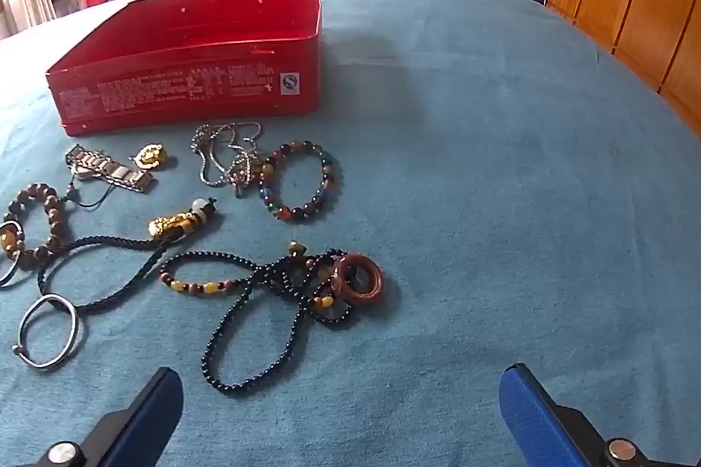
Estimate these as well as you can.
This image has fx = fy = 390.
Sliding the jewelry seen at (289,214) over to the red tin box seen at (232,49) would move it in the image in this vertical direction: up.
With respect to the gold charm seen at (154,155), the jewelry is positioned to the right in the frame.
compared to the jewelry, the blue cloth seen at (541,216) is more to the right in this shot.
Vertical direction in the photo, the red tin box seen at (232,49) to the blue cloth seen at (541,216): down.
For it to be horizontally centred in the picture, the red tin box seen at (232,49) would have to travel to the right.
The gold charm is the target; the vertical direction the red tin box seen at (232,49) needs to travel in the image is down.
